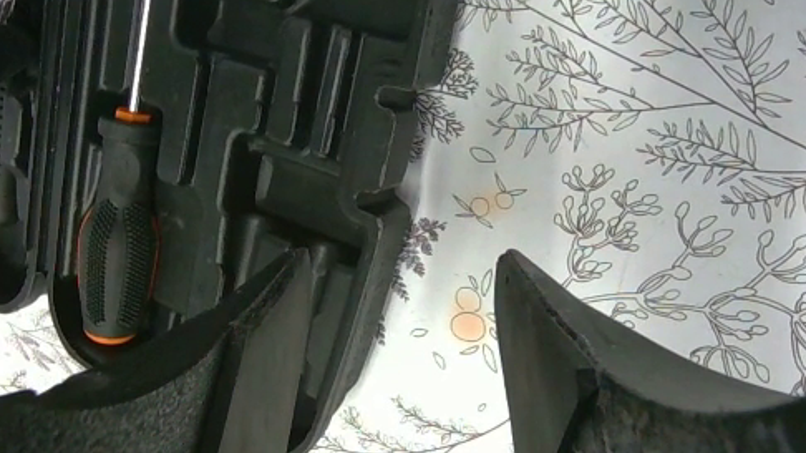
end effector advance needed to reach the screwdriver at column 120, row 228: 6.7 centimeters
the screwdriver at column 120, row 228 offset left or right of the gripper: 11.0 centimeters left
